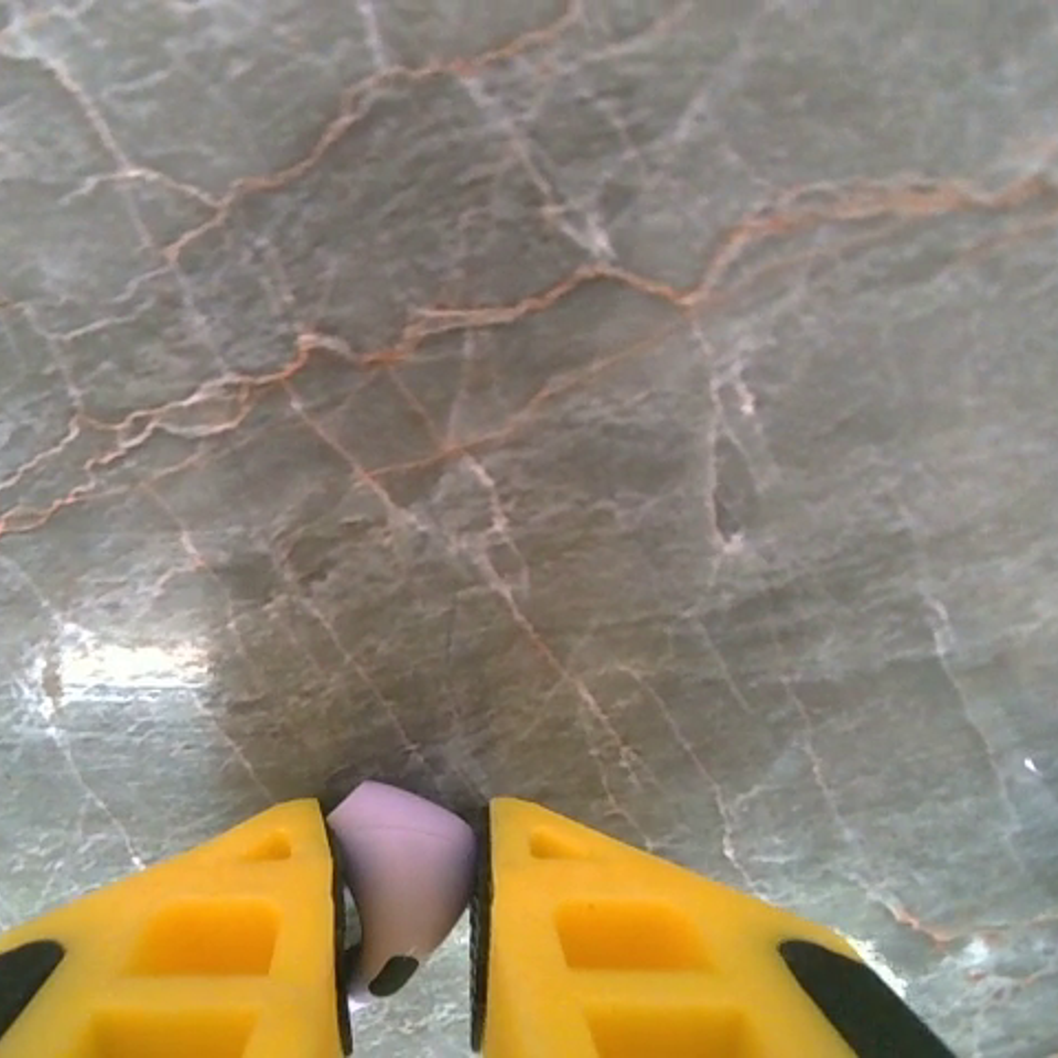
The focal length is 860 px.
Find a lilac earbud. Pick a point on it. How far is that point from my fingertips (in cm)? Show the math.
Where the fingertips would meet: at (420, 846), depth ≈ 9.3 cm
Lilac earbud: at (411, 854), depth ≈ 8.4 cm
Forward = object depth - fingertip depth = 8.4 - 9.3 = -0.9 cm
Right of the fingertips ≈ -0.1 cm
Down from the fingertips ≈ -0.3 cm
Total distance = √(forward² + right² + down²) = √((-0.9)² + (-0.1)² + (-0.3)²) = 1.0 cm
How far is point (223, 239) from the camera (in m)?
0.073
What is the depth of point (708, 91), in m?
0.068
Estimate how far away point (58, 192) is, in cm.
7.3
